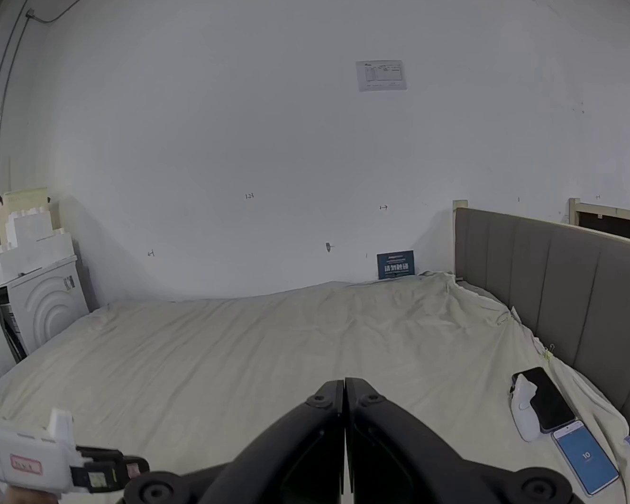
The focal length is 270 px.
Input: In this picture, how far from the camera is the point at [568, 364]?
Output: 0.361 meters
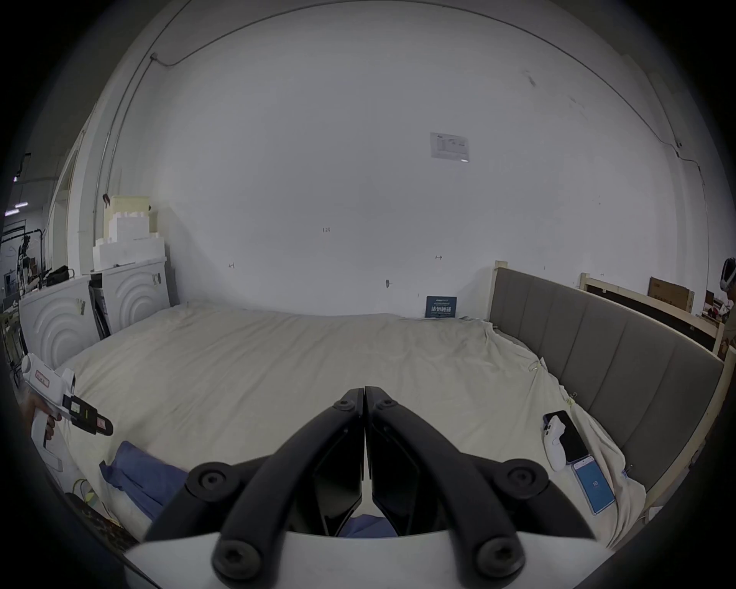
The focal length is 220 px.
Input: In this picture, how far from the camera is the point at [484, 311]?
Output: 1.182 meters
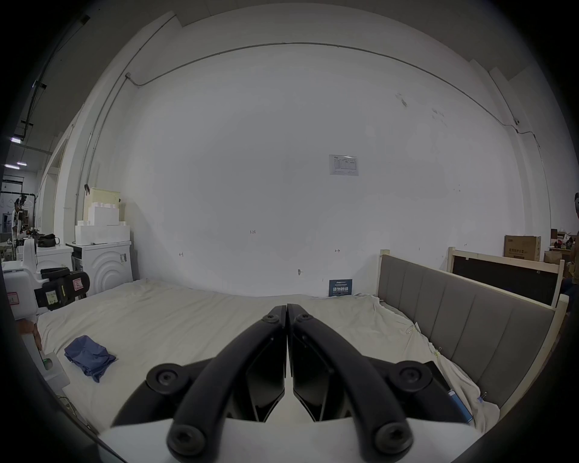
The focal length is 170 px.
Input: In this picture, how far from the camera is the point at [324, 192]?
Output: 1.202 meters
